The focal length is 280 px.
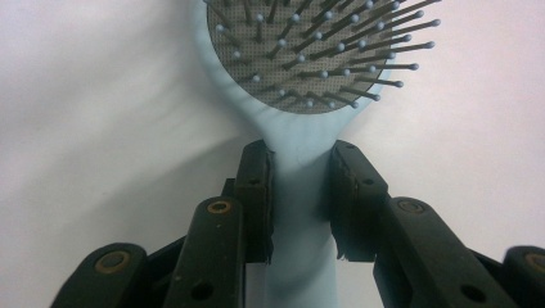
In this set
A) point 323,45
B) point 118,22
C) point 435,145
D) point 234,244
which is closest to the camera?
point 234,244

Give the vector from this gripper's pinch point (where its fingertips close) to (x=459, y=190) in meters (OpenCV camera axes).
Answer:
(0.079, 0.010, 0.017)

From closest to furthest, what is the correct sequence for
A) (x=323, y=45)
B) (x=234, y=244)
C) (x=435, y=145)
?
(x=234, y=244) → (x=323, y=45) → (x=435, y=145)

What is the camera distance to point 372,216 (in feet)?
0.237

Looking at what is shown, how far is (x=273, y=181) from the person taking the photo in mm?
89

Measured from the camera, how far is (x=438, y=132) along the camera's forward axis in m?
0.128

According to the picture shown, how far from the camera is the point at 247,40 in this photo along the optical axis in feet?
0.267

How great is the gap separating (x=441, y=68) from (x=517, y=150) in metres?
0.057

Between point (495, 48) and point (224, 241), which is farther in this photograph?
point (495, 48)

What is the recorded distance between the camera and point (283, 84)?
3.33 inches

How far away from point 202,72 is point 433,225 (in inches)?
3.71

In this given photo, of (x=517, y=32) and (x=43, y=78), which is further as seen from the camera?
(x=517, y=32)

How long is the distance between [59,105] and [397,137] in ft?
0.452

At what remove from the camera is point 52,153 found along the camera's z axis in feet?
0.338

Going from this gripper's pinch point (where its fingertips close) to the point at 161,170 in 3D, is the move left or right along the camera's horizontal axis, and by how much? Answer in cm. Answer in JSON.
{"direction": "left", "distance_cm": 5.3}

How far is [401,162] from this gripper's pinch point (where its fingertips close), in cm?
5.0

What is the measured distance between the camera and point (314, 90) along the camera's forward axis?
8.5 centimetres

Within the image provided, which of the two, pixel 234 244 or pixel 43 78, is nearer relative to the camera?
pixel 234 244

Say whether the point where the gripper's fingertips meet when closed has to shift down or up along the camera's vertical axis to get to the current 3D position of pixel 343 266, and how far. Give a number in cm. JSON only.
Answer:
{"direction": "down", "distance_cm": 4.0}

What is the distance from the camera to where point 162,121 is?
109mm

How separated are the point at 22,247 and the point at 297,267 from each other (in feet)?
0.331

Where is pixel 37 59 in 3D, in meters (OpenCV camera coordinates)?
(-0.086, -0.035, 0.102)

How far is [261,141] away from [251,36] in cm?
3.8

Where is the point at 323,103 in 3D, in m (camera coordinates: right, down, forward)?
(0.015, -0.015, 0.085)

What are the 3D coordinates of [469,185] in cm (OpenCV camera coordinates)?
(9.4, 1.5, 13.1)

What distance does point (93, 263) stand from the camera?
0.055m

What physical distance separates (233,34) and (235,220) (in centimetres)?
5.3
